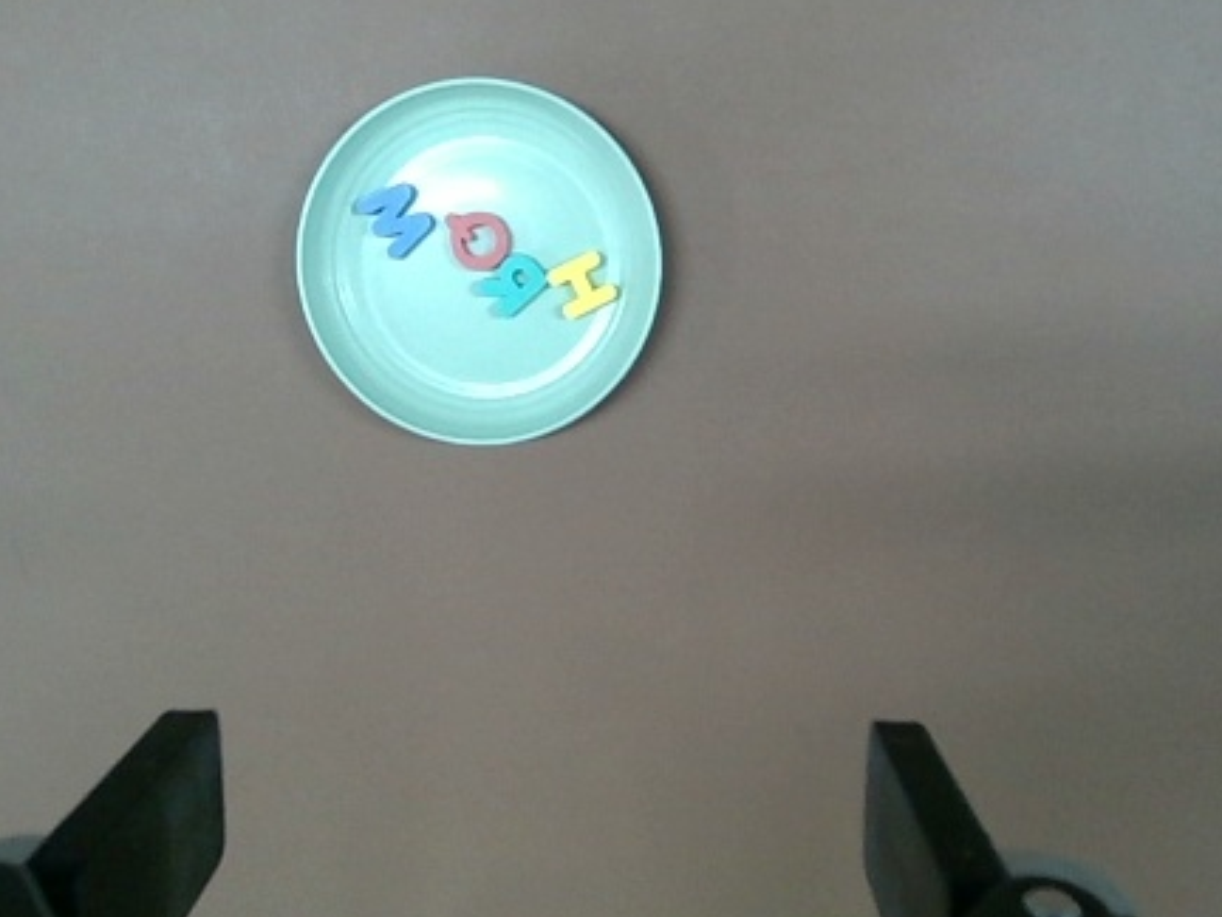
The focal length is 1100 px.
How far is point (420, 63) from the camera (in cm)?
60.7
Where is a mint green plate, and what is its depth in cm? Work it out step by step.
Location: (428, 349)
Edges: (298, 261), (660, 261)
Size in pixels = 660 - 298 = 362 px
Real size ≈ 19.9 cm
Distance from the camera = focal length · real size / size in pixels = 1100 · 19.9 / 362 = 60.5 cm
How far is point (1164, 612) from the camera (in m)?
0.643
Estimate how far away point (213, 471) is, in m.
0.640
